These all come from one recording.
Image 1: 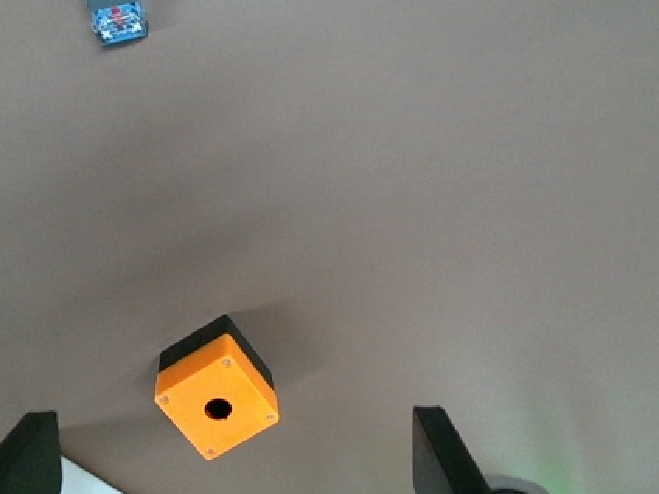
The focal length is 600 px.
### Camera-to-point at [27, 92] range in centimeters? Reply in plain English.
The point at [27, 92] sits 41.5 centimetres from the camera.

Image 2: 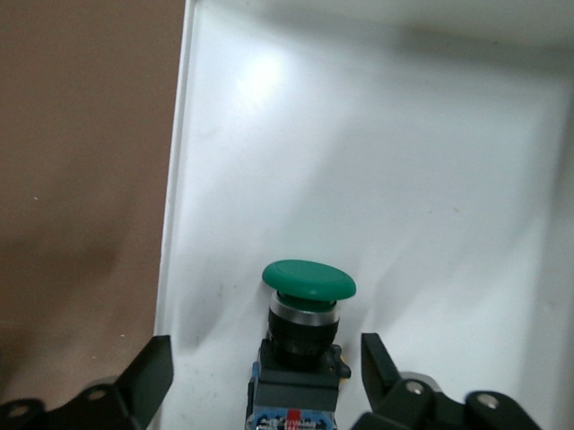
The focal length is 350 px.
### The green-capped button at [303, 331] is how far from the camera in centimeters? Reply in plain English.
Seen from the camera, the green-capped button at [303, 331] lies at a depth of 15.6 centimetres.

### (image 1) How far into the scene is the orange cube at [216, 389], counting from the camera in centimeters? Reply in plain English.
Seen from the camera, the orange cube at [216, 389] lies at a depth of 47.5 centimetres.

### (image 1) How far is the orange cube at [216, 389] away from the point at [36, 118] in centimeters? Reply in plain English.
The orange cube at [216, 389] and the point at [36, 118] sit about 24.9 centimetres from each other.

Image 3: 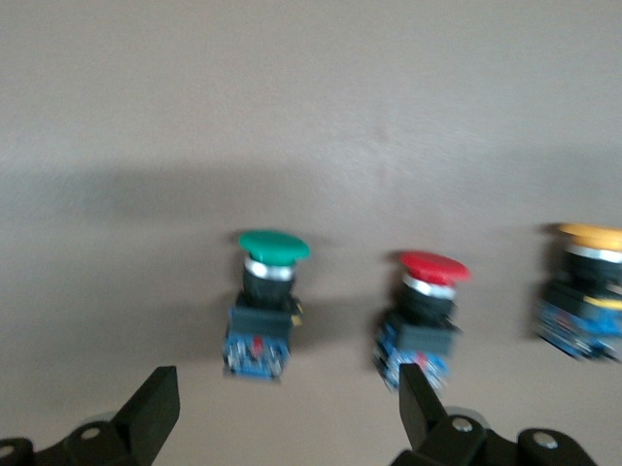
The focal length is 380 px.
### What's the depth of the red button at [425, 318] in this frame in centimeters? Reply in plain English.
The range from the camera to the red button at [425, 318] is 21.2 centimetres.

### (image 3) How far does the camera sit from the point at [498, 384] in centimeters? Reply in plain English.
Seen from the camera, the point at [498, 384] lies at a depth of 25.3 centimetres.

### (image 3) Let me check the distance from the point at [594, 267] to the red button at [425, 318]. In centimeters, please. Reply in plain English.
From the point at [594, 267] to the red button at [425, 318] it is 10.2 centimetres.

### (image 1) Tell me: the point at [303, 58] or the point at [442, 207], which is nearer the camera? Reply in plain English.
Of the point at [303, 58] and the point at [442, 207], the camera is closer to the point at [303, 58].

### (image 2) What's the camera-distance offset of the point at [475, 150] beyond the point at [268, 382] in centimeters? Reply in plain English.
Seen from the camera, the point at [475, 150] lies further off than the point at [268, 382] by about 5.9 centimetres.

